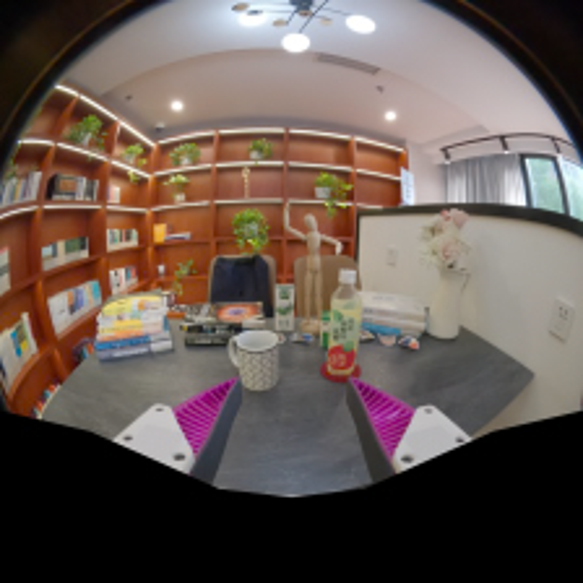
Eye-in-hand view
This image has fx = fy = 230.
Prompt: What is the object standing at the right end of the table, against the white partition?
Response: A white vase with flowers

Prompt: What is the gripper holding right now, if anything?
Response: Nothing, it's empty

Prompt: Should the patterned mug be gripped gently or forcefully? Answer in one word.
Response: Gently

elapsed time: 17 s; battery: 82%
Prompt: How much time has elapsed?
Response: The elapsed time is 17 seconds.

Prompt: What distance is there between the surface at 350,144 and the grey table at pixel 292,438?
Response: Approximately 112.2 in

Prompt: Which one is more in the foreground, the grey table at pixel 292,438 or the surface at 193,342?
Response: The grey table at pixel 292,438

